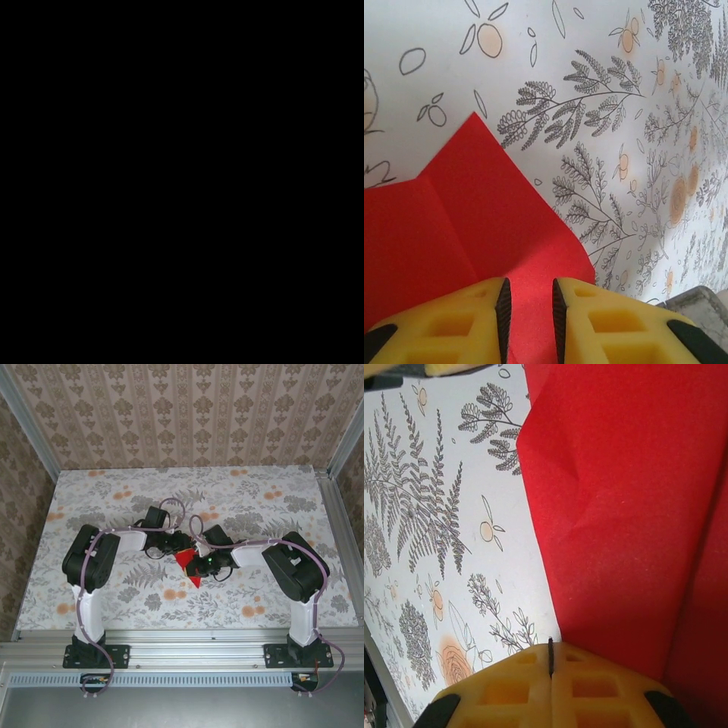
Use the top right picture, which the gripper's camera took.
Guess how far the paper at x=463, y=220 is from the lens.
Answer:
3.3in
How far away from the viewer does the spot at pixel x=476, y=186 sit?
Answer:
3.3in
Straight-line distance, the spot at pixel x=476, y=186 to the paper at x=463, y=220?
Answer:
0.4in
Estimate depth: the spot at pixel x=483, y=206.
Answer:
3.4in
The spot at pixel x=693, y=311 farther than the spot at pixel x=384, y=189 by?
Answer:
0.9in
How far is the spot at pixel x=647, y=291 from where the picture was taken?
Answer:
8.3in
